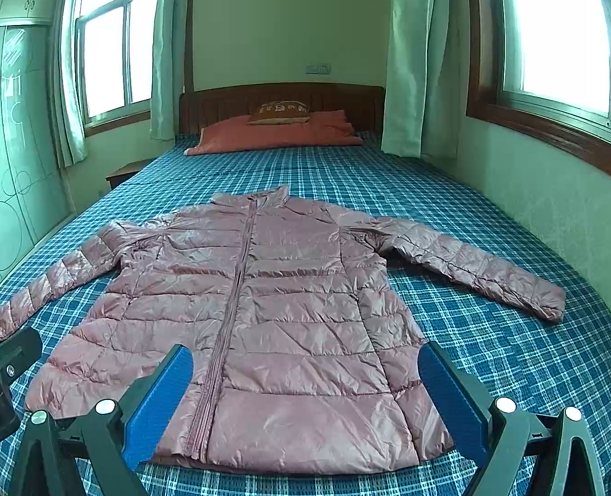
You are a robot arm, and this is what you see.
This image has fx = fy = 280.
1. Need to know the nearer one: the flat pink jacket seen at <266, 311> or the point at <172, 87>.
the flat pink jacket seen at <266, 311>
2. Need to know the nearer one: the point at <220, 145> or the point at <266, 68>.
the point at <220, 145>
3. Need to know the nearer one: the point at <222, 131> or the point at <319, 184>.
the point at <319, 184>
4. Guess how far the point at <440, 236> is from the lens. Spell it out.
forty-six centimetres
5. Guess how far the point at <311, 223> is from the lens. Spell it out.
fifty-three centimetres
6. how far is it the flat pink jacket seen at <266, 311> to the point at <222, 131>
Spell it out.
one hundred sixty-six centimetres
